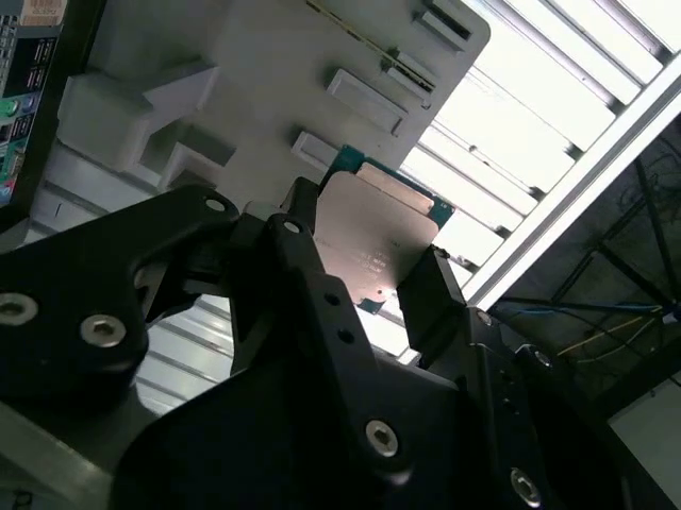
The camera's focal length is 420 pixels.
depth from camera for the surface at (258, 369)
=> Close to 7.4 cm.
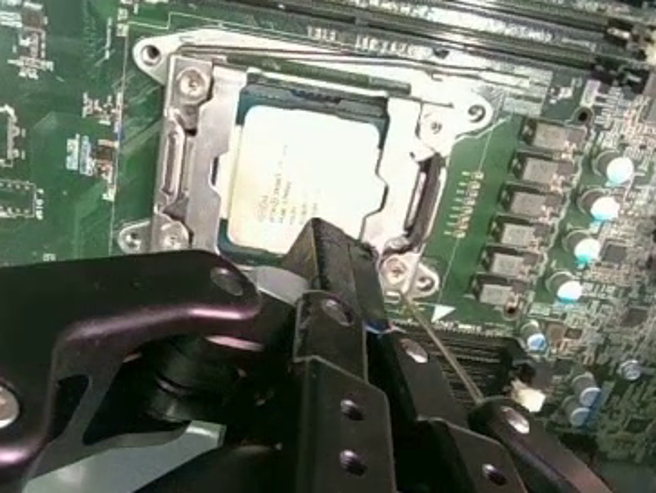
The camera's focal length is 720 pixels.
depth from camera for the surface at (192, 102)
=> Close to 20.4 cm.
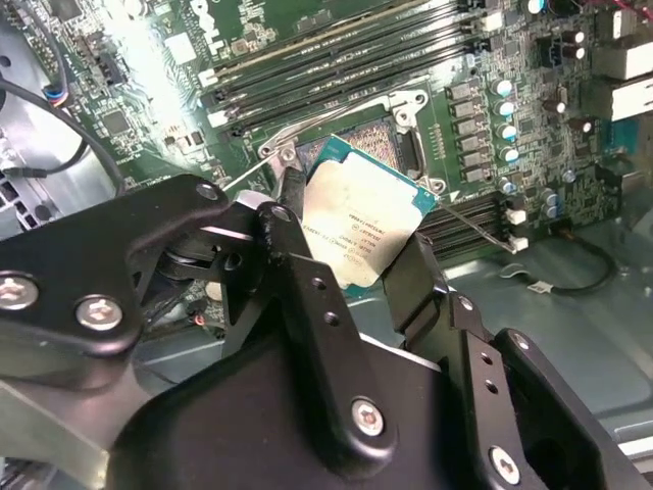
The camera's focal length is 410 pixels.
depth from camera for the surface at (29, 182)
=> Close to 26.0 cm.
